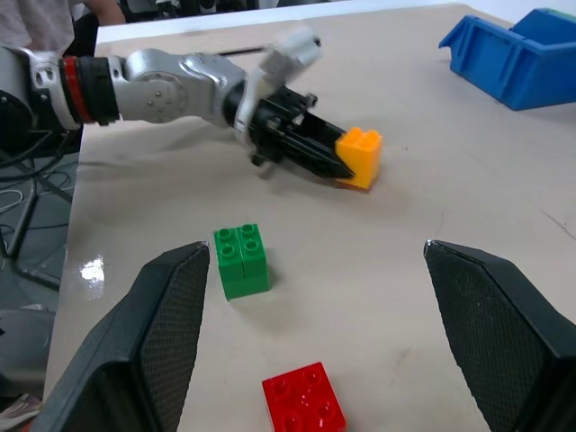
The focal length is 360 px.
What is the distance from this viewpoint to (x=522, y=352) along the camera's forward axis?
64 millimetres

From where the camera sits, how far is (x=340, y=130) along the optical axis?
328 millimetres

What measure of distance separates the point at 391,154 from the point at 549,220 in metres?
0.145

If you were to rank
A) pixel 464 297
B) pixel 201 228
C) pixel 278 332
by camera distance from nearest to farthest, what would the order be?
pixel 464 297
pixel 278 332
pixel 201 228

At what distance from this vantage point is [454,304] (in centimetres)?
8.8

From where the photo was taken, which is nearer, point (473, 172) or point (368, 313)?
point (368, 313)

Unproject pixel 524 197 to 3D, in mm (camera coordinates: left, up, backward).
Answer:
(-209, 17, -310)

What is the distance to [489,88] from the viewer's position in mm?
457

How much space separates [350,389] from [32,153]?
0.318m

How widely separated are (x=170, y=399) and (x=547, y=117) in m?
0.500

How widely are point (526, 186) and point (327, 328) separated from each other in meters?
0.235

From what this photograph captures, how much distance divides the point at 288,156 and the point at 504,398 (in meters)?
0.264

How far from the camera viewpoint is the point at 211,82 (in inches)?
12.52

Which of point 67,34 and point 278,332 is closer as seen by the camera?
point 278,332

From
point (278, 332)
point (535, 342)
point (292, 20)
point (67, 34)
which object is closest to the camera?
point (535, 342)

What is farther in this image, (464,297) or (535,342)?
(464,297)

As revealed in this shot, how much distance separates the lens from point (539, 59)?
0.387 metres

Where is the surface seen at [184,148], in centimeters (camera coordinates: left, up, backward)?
(10.7, 7.2, -37.9)

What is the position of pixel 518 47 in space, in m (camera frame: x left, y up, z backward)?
(-0.262, 0.191, -0.398)

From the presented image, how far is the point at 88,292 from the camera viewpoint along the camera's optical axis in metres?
0.252

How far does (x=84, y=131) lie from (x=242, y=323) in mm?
322

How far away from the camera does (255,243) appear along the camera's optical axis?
0.222 meters

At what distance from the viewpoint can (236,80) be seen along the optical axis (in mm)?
325
